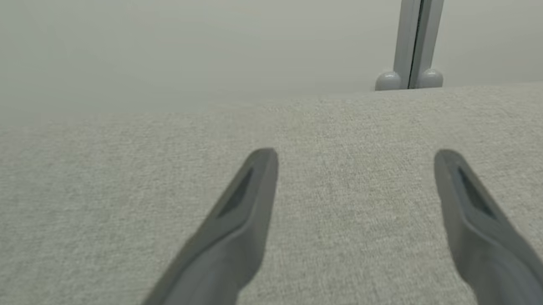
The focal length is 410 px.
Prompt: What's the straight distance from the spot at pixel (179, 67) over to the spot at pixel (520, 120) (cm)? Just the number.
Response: 43.7

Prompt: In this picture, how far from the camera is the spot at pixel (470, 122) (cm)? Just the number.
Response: 26.0

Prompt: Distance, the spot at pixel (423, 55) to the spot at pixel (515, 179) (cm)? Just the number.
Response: 41.4

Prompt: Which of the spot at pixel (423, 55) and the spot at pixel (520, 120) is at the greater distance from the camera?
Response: spot at pixel (423, 55)

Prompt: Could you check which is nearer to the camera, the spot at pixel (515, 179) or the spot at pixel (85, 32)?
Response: spot at pixel (515, 179)

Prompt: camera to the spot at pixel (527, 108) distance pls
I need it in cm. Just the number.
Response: 27.0

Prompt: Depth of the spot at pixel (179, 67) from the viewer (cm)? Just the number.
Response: 57.2

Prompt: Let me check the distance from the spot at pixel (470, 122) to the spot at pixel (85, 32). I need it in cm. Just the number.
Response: 47.0

